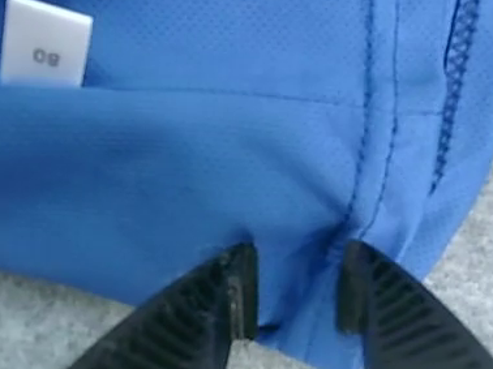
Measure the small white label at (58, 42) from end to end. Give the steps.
Actual size ≈ 1.6 cm
Edge pixels: (3, 37), (89, 46)
Size in the image = √((89 - 3)² + (46 - 37)²) = 86 px
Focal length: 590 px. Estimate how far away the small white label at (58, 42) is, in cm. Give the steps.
Distance from the camera = focal length × actual size / size in the image = 590 × 1.6 / 86 = 11.0 cm
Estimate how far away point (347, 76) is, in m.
0.12
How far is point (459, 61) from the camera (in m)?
0.12
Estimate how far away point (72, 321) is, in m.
0.13
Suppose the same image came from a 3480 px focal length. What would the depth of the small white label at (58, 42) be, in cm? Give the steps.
Distance from the camera = focal length × actual size / size in the image = 3480 × 1.6 / 86 = 64.7 cm
